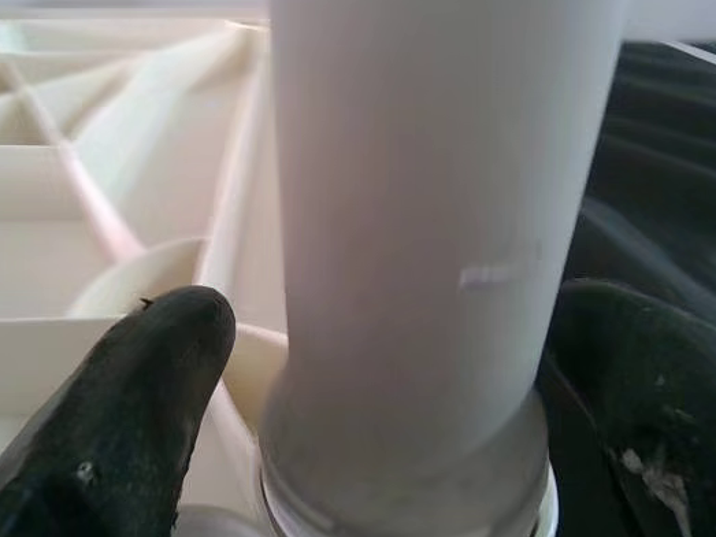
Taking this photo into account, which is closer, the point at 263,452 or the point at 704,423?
the point at 704,423

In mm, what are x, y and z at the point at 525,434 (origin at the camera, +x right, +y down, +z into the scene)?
(23, 23, 79)

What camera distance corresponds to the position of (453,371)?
66 millimetres

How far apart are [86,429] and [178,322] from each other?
0.02 meters

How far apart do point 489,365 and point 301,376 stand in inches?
0.95

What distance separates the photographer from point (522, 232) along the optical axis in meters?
0.06

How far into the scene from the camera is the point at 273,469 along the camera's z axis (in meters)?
0.09

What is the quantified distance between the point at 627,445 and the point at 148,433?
0.06 metres

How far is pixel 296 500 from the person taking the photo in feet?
0.27

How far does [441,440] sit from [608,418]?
2.2 cm

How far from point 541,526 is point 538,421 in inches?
0.69

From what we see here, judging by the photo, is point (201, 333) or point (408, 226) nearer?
point (408, 226)

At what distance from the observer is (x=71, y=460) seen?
5.7cm

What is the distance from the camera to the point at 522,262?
0.06m

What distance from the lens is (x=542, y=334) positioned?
75 millimetres

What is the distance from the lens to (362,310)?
2.43 inches

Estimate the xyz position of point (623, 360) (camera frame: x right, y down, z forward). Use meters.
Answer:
(0.035, 0.012, 0.074)

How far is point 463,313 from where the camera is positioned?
0.06 meters

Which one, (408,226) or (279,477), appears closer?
(408,226)

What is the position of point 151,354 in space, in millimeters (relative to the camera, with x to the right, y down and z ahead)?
(-27, 11, 72)

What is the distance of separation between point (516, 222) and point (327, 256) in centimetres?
2.1
